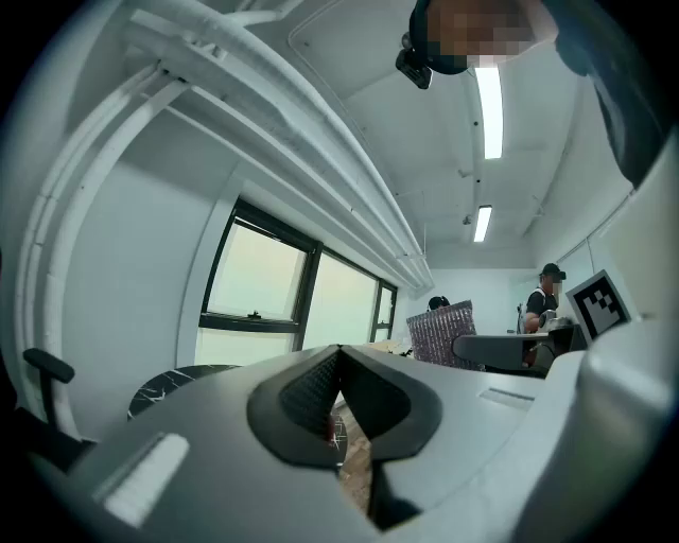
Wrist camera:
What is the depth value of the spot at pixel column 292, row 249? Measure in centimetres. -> 150.6 centimetres
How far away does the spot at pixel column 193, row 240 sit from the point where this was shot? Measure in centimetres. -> 61.2 centimetres
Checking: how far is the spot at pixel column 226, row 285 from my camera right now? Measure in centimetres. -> 104.1 centimetres
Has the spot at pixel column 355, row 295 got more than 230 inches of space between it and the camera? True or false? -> false
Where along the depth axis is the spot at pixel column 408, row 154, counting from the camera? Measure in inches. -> 73.6 inches
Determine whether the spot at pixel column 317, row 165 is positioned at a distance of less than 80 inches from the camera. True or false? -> true
